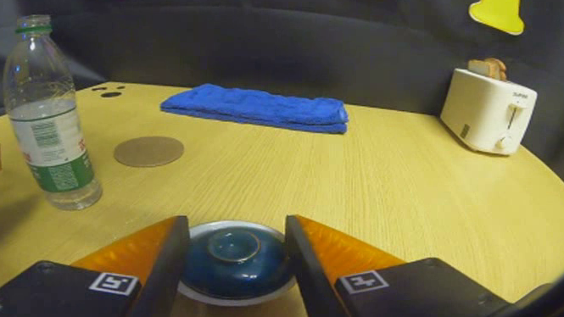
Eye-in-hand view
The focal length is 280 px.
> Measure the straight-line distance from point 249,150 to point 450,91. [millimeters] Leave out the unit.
525
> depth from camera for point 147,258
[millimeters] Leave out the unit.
95
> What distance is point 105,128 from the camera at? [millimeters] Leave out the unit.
423
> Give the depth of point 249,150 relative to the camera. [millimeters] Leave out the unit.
400
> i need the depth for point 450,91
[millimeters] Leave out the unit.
577
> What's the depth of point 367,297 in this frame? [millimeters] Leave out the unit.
74
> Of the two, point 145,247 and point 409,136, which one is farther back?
point 409,136
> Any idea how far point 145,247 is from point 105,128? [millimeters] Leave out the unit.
421
